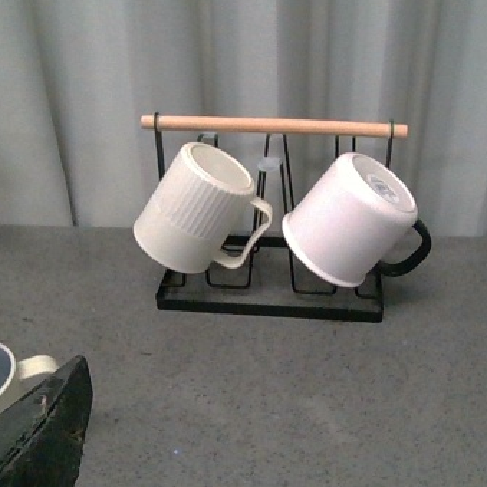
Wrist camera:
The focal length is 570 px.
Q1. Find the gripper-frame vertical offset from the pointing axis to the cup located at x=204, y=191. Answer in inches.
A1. down: 5.4 in

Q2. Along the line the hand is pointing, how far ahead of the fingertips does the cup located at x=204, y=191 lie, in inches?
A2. 14.4 in

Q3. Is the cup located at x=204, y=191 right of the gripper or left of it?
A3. left

